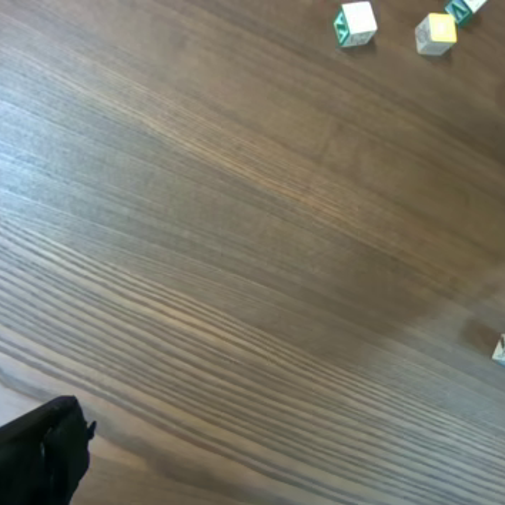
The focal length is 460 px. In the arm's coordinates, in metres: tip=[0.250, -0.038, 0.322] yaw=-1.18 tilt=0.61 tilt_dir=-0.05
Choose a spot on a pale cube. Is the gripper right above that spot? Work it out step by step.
Pale cube: pixel (355, 22)
Going straight down, the gripper lands at: (203, 328)
Gap right in the image: about 0.135 m
Gap up in the image: about 0.299 m
Image right, in the arm's axes = (cos(yaw), sin(yaw)) = (cos(-1.18), sin(-1.18)) = (0.381, -0.925)
Image up, in the arm's axes = (-sin(yaw), cos(yaw)) = (0.925, 0.381)
Move = gap right * image right + gap up * image up = 0.135 * (0.381, -0.925) + 0.299 * (0.925, 0.381) = (0.328, -0.011) m
Goal = tip + move = (0.250, -0.038) + (0.328, -0.011) = (0.578, -0.049) m
Distance to move = sqrt(0.328^2 + (-0.011)^2) = 0.328 m
Lined up (within 0.02 m)? 0.328 >= 0.02, so no
